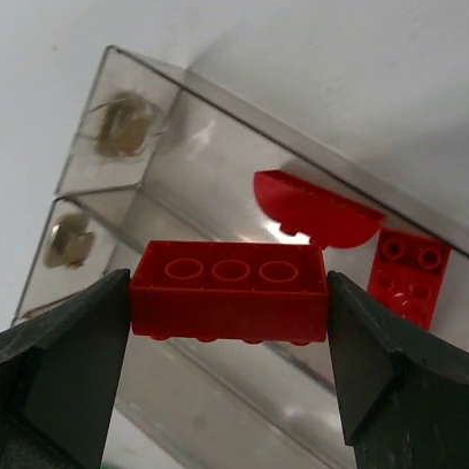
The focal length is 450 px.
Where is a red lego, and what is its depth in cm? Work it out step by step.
Location: (206, 291)
Edges: (129, 289), (328, 295)
Apparent span = √((328 − 129)² + (295 − 289)²) = 199 px
Physical span ≈ 5.8 cm
Distance = focal length × physical span / apparent span = 450 × 5.8 / 199 = 13.1 cm
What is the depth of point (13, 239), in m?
0.336
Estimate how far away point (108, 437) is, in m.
0.067
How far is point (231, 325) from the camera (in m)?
0.138
